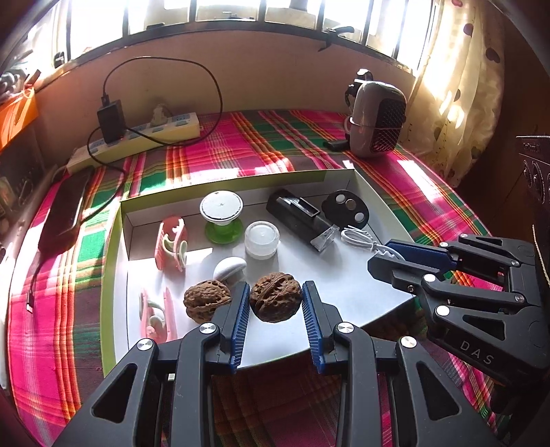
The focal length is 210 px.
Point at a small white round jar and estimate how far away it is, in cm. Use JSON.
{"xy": [262, 238], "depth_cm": 16.2}
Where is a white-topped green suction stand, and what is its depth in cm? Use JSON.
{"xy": [222, 216], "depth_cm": 15.3}
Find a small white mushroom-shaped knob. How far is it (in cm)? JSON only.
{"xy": [229, 268], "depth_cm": 13.6}
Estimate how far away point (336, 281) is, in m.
0.165
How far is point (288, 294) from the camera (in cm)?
10.7
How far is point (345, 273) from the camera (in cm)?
17.0
